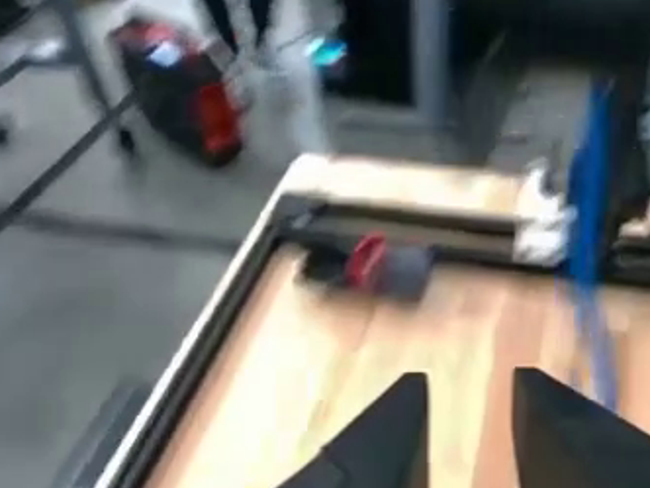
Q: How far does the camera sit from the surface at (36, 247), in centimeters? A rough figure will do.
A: 216
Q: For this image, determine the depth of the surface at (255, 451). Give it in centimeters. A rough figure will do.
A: 57
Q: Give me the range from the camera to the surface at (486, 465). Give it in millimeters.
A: 522
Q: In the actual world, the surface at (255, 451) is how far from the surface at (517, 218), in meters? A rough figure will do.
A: 0.40
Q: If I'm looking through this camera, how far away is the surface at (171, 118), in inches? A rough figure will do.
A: 93
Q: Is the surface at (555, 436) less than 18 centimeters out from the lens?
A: yes
